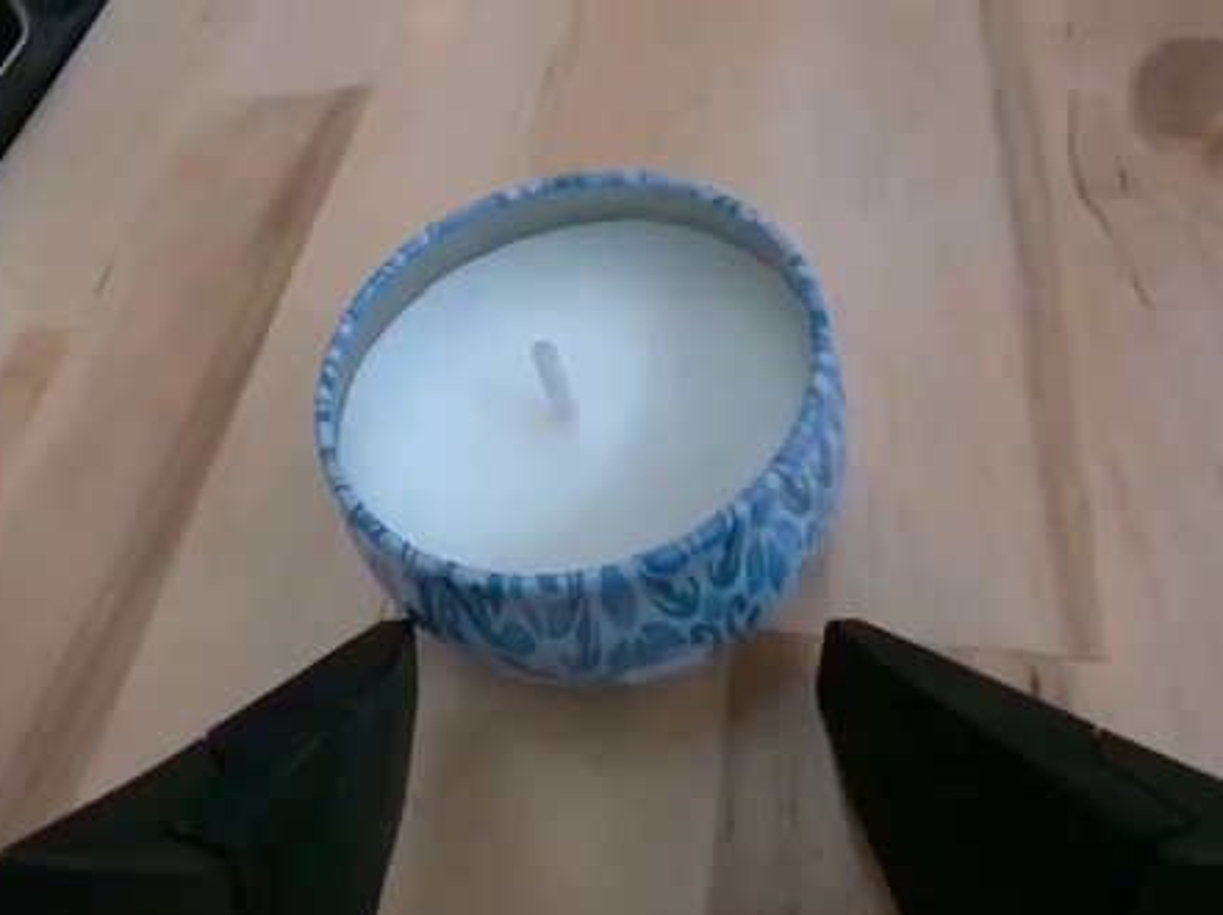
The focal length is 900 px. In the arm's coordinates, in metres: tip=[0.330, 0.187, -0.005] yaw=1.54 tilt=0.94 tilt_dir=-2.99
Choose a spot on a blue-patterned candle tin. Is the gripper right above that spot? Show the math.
Blue-patterned candle tin: pixel (586, 431)
Going straight down, the gripper lands at: (639, 652)
Gap right in the picture ≈ -0.002 m
Gap up in the picture ≈ 0.020 m
Picture right, in the arm's axes = (cos(yaw), sin(yaw)) = (cos(1.54), sin(1.54)) = (0.031, 1.000)
Picture up, in the arm's axes = (-sin(yaw), cos(yaw)) = (-1.000, 0.031)
Move = gap right * picture right + gap up * picture up = -0.002 * (0.031, 1.000) + 0.020 * (-1.000, 0.031) = (-0.020, -0.001) m
New position = tip + move = (0.330, 0.187) + (-0.020, -0.001) = (0.310, 0.186) m
Distance to move = sqrt((-0.020)^2 + (-0.001)^2) = 0.02002 m
Lined up (within 0.02 m)? 0.02002 >= 0.02, so no
